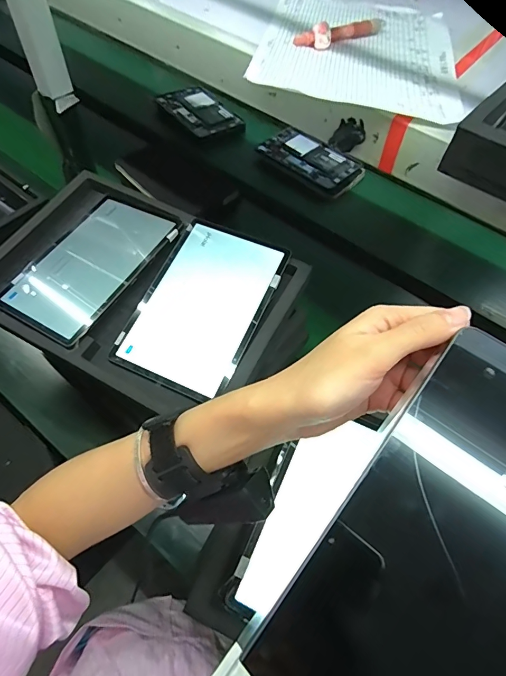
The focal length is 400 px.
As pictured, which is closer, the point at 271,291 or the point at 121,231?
the point at 271,291

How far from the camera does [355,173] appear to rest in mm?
1074

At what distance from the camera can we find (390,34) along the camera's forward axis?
0.47m

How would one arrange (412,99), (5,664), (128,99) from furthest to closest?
(128,99) > (412,99) > (5,664)

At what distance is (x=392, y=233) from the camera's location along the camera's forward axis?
1.16 meters

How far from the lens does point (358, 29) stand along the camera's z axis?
46.3 cm

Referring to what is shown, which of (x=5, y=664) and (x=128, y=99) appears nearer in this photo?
(x=5, y=664)

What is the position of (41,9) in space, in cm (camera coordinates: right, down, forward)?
(-30.7, -47.6, 57.4)

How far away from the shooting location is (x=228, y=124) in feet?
3.90

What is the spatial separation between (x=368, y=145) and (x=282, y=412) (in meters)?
0.31

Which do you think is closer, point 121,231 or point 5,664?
point 5,664

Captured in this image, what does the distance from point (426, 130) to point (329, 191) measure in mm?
704

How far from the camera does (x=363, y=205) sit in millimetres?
1154

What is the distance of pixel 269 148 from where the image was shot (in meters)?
1.13

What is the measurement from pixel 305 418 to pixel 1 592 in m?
0.19

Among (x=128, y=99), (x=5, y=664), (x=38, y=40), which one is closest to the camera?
(x=5, y=664)

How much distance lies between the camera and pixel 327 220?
1184 mm

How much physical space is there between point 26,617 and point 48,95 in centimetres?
73.5

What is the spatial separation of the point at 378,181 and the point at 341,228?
16.0cm

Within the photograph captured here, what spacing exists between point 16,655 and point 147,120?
1.72 meters

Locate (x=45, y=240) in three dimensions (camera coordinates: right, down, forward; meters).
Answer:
(-0.330, -0.155, 0.628)

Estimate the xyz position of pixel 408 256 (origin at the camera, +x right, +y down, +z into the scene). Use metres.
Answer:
(0.455, -0.237, 1.156)

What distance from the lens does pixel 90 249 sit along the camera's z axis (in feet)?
2.07
